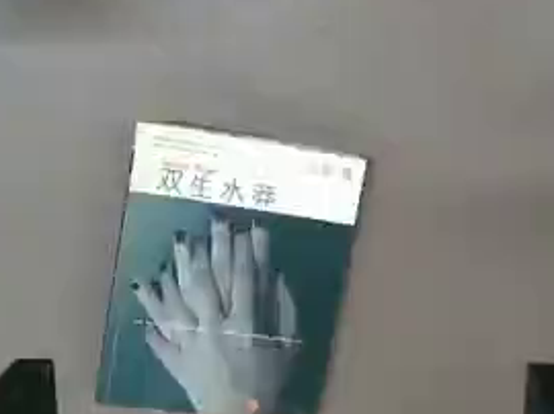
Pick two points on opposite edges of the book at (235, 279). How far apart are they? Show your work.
Physical size ~ 16.6 cm
Endpoints: (115, 260), (342, 296)
Size in pixels = sqrt((342 - 115)**2 + (296 - 260)**2) = 230 px
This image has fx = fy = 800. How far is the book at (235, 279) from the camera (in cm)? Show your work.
Depth = focal length * physical size / size in pixels = 800 * 16.6 / 230 = 57.7 cm
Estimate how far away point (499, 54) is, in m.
0.575
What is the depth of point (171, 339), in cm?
57.9
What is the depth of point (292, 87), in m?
0.587
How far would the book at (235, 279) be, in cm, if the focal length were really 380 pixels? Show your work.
Depth = focal length * physical size / size in pixels = 380 * 16.6 / 230 = 27.4 cm
